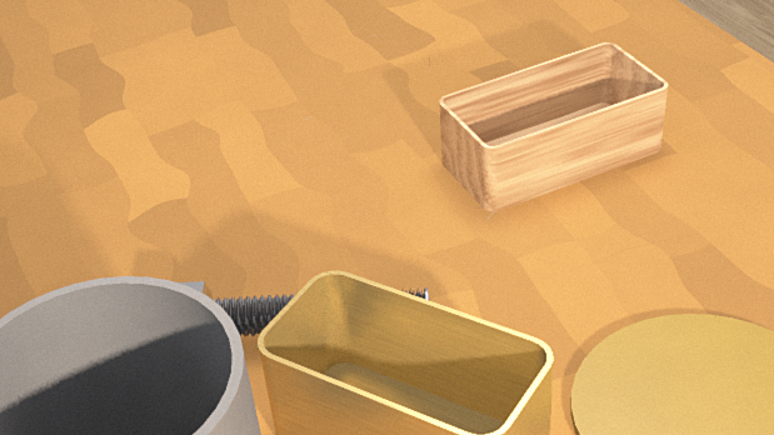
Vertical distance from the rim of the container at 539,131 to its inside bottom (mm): 31
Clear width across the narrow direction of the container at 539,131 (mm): 43
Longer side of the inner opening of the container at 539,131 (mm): 87
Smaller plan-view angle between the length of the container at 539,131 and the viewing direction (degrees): 67
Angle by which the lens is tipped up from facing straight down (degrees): 52
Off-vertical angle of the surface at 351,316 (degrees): 0
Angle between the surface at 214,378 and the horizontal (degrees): 90
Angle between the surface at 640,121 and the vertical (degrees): 0
